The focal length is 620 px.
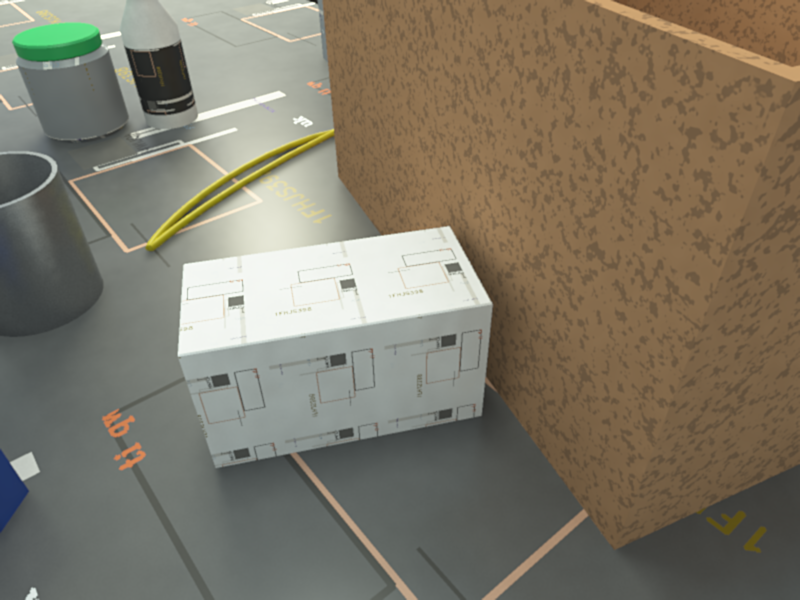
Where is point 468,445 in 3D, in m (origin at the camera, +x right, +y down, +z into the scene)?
(0.037, 0.079, 0.339)

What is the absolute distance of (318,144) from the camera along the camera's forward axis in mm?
631

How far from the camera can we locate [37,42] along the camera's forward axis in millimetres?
588

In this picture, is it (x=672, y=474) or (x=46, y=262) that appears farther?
(x=46, y=262)

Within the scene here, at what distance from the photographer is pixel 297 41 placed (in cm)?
89.2

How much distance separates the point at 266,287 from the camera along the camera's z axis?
0.314 metres

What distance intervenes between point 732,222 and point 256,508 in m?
0.248

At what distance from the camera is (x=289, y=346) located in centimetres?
28.9

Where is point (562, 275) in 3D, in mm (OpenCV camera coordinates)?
(71, -11, 270)

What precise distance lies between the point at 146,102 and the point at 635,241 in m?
0.584

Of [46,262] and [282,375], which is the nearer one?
[282,375]

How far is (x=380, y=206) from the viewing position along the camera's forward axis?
0.483 m

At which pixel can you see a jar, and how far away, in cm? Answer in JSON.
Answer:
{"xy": [71, 81], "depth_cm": 60.1}

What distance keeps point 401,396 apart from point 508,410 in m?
0.069

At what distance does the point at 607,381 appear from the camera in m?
0.260

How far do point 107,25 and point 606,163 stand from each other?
990 mm

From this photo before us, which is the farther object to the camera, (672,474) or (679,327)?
(672,474)

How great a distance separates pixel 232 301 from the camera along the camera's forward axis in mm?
306
